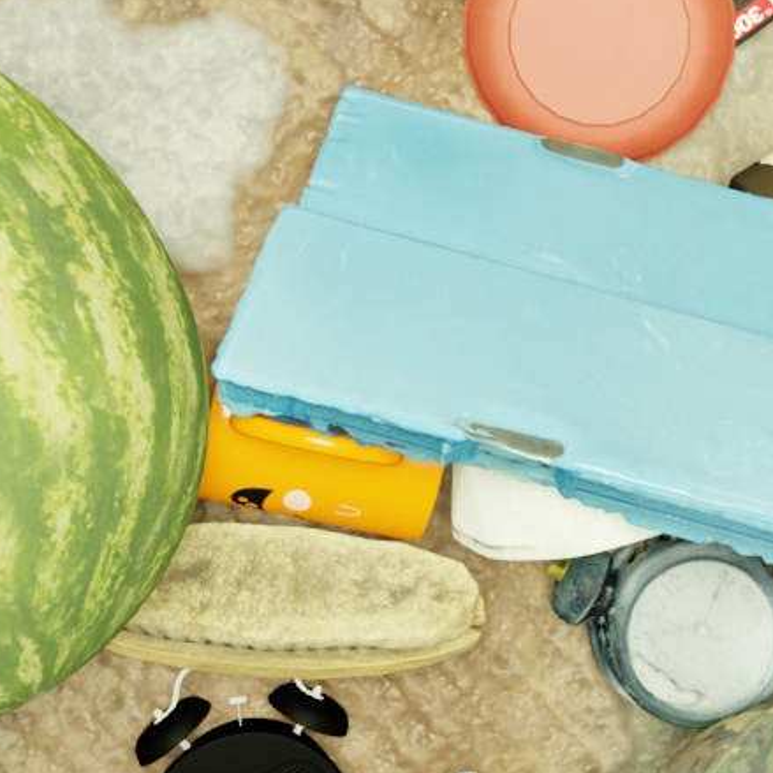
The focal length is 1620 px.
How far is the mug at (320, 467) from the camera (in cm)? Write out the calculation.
Edges: (207, 446), (431, 516)
Real size parallel to the image plane ≈ 9.6 cm
Size in pixels = √((431 − 207)² + (516 − 446)²) = 235 px
Depth = focal length × real size ÷ size in pixels = 1620 × 9.6 ÷ 235 = 66.2 cm
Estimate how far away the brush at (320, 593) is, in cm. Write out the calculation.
Edges: (150, 593), (486, 614)
Real size parallel to the image plane ≈ 14.2 cm
Size in pixels = √((486 − 150)² + (614 − 593)²) = 337 px
Depth = focal length × real size ÷ size in pixels = 1620 × 14.2 ÷ 337 = 68.3 cm
